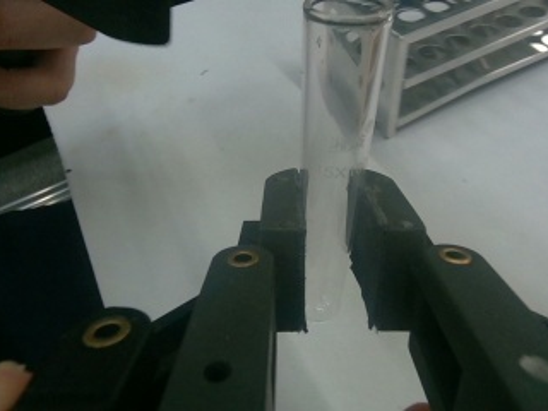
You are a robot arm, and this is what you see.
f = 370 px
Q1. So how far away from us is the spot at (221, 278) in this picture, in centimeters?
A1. approx. 6.8 centimeters

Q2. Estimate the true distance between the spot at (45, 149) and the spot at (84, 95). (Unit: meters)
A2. approx. 1.095 meters

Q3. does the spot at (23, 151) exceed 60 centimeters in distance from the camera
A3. yep

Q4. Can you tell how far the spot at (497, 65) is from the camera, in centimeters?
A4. approx. 25.7 centimeters

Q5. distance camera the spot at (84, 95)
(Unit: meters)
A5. approx. 0.331 meters

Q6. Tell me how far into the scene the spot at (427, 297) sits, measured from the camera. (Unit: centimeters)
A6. approx. 6.6 centimeters

